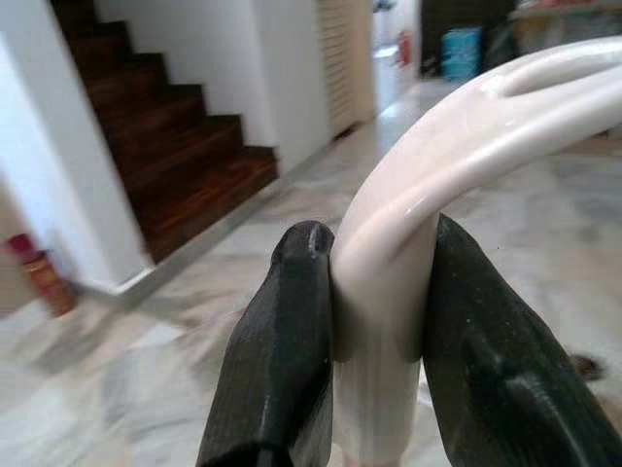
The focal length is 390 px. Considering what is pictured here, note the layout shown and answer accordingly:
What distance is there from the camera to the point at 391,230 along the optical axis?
62mm

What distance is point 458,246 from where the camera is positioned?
0.234ft

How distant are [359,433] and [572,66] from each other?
89 millimetres

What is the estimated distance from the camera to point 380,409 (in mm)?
90

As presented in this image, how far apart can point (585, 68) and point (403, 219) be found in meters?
0.037

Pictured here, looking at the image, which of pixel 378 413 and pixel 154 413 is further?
pixel 154 413

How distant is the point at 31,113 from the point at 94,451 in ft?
2.678

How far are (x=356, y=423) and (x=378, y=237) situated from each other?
0.184 feet

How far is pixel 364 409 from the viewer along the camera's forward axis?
0.090 m

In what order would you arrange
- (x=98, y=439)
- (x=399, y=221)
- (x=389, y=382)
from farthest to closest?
(x=98, y=439), (x=389, y=382), (x=399, y=221)

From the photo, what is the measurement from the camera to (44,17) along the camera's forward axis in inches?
37.69

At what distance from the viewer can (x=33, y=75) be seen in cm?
93.8

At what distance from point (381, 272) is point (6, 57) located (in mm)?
1170

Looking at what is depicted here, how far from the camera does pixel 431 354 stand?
0.218ft

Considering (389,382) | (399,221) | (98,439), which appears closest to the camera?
(399,221)

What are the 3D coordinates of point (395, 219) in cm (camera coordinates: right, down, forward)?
(1.3, -0.1, 6.1)

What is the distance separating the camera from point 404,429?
0.097 m

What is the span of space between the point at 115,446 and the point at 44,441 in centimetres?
18.1

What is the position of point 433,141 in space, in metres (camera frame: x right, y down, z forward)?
(0.020, -0.014, 0.064)

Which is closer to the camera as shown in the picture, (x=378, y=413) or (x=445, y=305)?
(x=445, y=305)

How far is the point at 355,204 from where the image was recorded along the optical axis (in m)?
0.074

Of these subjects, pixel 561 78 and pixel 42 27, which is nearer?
pixel 561 78

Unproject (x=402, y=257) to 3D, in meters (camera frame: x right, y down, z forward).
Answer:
(0.015, 0.005, 0.064)
